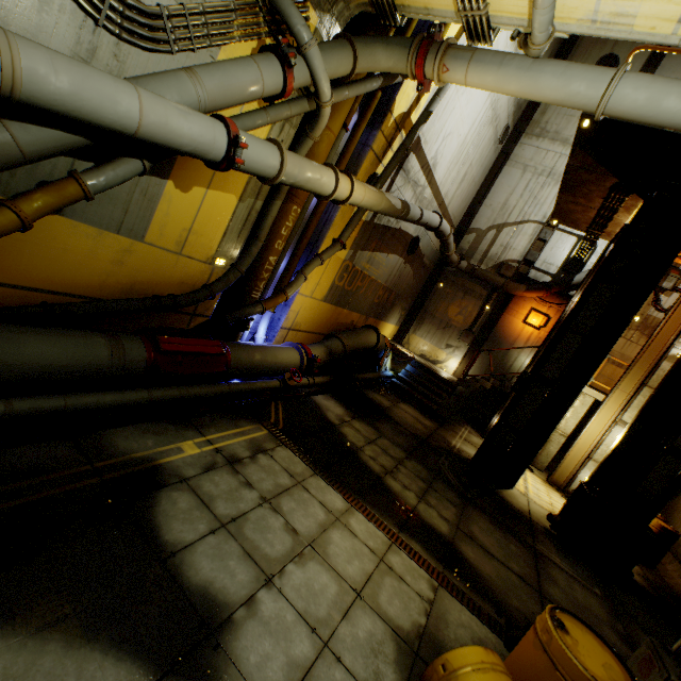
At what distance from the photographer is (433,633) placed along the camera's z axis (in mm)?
3801

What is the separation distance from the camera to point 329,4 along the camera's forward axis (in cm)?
565

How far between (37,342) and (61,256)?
1371 millimetres

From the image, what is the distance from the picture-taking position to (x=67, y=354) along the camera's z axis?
13.2ft

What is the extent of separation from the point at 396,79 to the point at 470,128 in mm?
6390

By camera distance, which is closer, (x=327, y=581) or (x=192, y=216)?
(x=327, y=581)

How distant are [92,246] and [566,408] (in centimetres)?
1081

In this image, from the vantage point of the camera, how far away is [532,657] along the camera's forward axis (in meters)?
2.99

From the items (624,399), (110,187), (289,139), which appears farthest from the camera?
(624,399)

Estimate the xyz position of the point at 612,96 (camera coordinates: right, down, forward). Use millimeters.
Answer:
(3568, -3205, 4469)

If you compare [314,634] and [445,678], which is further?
[314,634]

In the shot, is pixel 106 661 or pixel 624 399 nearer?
pixel 106 661

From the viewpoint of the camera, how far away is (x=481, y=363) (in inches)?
624

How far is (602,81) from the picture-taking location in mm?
4480

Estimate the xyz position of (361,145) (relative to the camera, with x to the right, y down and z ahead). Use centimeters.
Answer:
(52, -487, 849)

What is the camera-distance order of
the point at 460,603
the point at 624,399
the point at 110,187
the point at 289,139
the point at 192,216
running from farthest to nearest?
the point at 624,399 > the point at 289,139 > the point at 192,216 > the point at 460,603 > the point at 110,187

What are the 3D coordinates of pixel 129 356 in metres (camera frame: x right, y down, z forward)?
(-2.91, 0.23, 4.68)

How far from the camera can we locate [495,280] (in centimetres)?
1506

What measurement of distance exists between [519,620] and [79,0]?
9019 mm

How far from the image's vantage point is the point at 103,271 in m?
5.03

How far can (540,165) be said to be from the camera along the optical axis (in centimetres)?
1526

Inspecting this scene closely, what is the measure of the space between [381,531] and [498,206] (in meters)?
15.7

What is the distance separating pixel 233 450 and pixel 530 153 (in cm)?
1775
